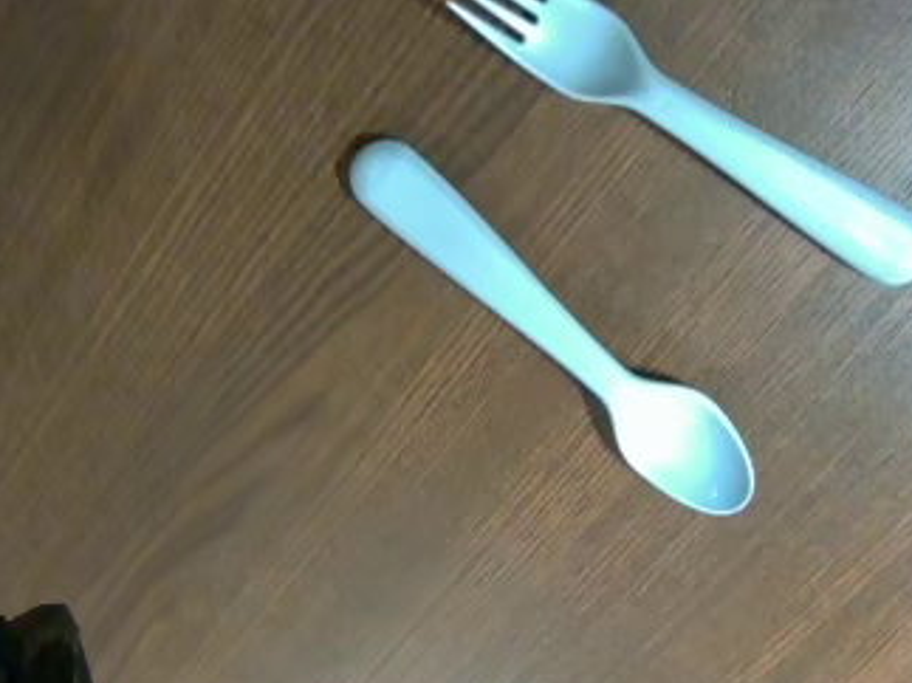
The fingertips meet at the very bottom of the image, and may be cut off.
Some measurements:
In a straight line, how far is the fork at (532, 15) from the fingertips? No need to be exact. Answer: It's 0.20 metres.
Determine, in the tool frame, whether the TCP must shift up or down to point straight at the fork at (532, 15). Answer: It's up.
